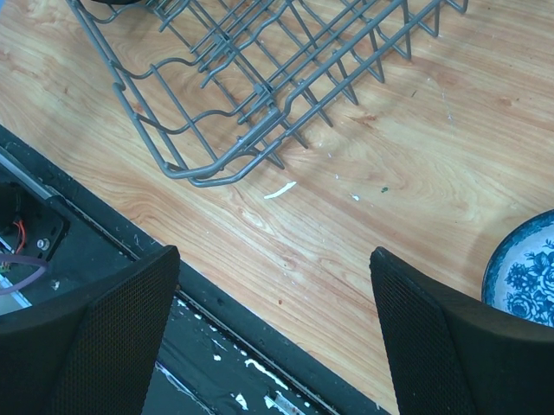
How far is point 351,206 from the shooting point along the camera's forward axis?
0.32 meters

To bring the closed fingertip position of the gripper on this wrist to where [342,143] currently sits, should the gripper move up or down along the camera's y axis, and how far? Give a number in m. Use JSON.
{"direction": "up", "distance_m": 0.077}

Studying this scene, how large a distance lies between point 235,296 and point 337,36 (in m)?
0.26

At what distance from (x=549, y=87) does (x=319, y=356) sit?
0.927ft

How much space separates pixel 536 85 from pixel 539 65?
0.054 ft

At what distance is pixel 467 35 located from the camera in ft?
1.01

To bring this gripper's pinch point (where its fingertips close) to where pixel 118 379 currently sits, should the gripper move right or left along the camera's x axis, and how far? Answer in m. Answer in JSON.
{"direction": "left", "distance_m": 0.041}

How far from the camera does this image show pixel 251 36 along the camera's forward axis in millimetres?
385

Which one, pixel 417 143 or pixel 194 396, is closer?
pixel 417 143

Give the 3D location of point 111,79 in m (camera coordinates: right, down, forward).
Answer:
(-0.203, -0.158, 0.459)

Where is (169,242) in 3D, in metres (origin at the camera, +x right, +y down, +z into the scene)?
(-0.112, 0.036, 0.391)

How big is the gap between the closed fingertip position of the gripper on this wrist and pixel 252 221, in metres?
0.21

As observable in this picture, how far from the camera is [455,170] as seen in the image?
0.30 metres

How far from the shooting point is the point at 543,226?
0.23 meters

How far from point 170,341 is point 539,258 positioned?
0.33 meters

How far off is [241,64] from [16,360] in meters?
0.37

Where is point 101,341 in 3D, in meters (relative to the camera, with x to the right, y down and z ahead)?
(-0.042, 0.032, 0.090)

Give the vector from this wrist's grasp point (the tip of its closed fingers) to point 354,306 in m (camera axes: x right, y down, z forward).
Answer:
(0.066, 0.064, 0.161)

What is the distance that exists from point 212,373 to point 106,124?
309mm

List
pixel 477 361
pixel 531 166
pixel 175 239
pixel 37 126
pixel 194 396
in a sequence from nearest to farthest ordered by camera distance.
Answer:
pixel 477 361 → pixel 531 166 → pixel 194 396 → pixel 175 239 → pixel 37 126

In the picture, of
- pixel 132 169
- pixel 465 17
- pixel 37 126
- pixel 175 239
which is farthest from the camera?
pixel 37 126

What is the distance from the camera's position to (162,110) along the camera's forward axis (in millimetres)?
421

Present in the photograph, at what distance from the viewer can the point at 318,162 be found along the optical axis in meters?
0.34

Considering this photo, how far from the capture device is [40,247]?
1.447ft

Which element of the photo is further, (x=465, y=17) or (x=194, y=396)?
(x=194, y=396)

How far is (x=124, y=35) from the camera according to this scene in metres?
0.46

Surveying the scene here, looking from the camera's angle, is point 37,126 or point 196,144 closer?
point 196,144
